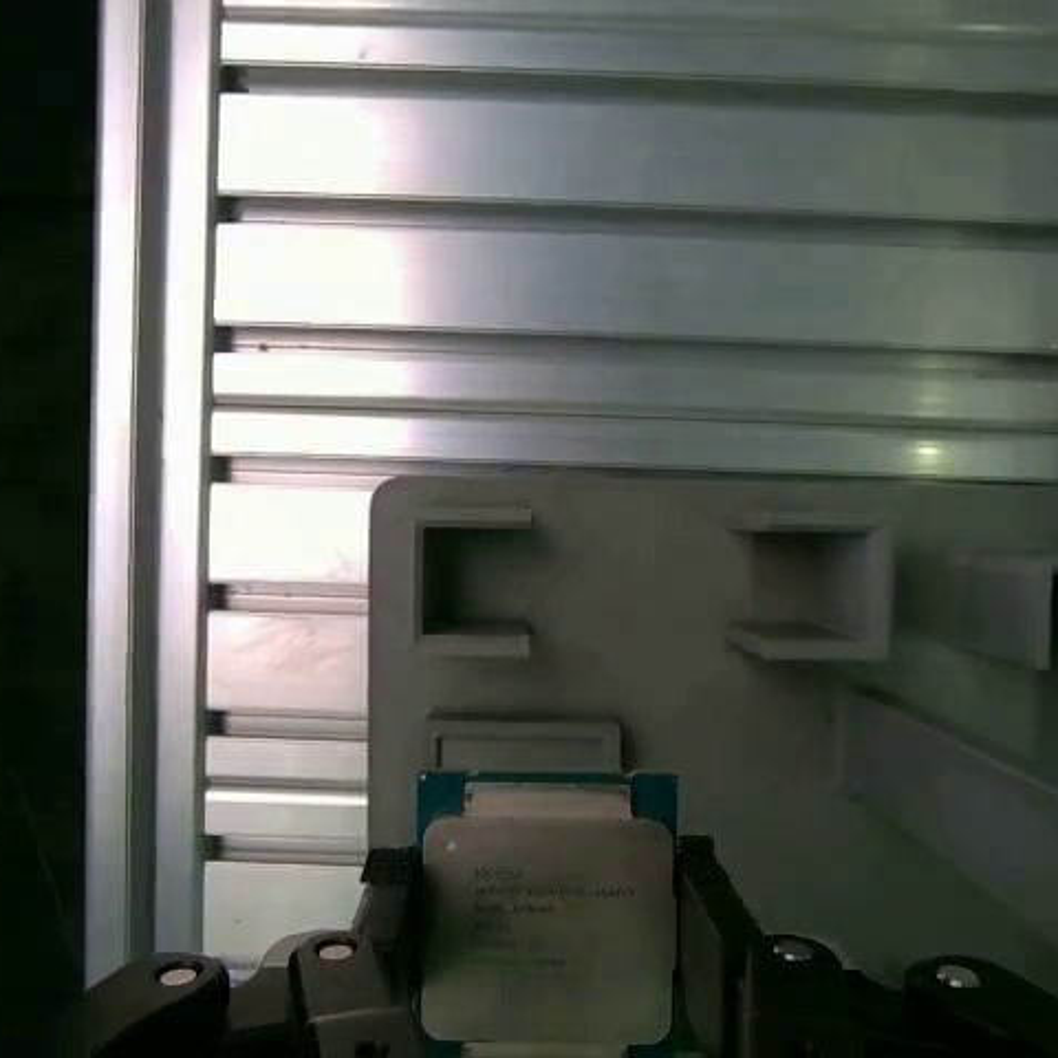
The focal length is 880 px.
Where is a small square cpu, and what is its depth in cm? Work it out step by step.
Location: (547, 869)
Endpoints: (426, 910), (675, 910)
Apparent size = 675 - 426 = 249 px
Physical size: about 4.1 cm
Distance = focal length * physical size / apparent size = 880 * 4.1 / 249 = 14.5 cm
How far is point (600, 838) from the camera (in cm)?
14.7
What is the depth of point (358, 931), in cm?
12.5
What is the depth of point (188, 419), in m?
0.271
